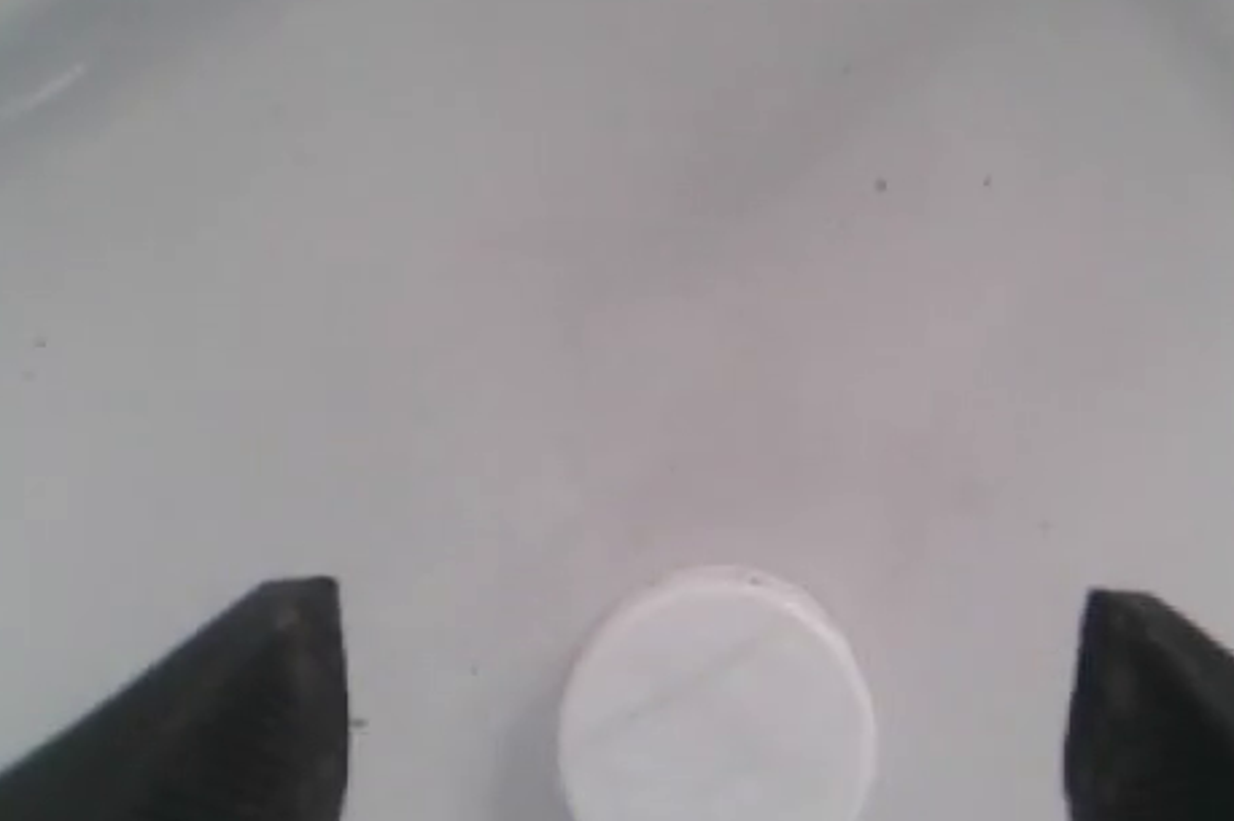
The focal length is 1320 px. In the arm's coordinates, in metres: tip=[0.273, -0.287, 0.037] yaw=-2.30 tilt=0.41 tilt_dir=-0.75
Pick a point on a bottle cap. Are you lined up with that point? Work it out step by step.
Bottle cap: at (718, 736)
Where the gripper would land: (719, 606)
Gap right in the image ≈ -0.001 m
Gap up in the image ≈ -0.016 m
Image right, in the arm's axes = (cos(yaw), sin(yaw)) = (cos(-2.30), sin(-2.30)) = (-0.666, -0.746)
Image up, in the arm's axes = (-sin(yaw), cos(yaw)) = (0.746, -0.666)
Move = gap right × image right + gap up × image up = -0.001 × (-0.666, -0.746) + (-0.016) × (0.746, -0.666) = (-0.011, 0.011) m
Target = tip + move = (0.273, -0.287) + (-0.011, 0.011) = (0.262, -0.276) m
Length of the move = √((-0.011)² + 0.011²) = 0.016 m
Lined up (within 0.02 m)? 0.016 < 0.02, so yes
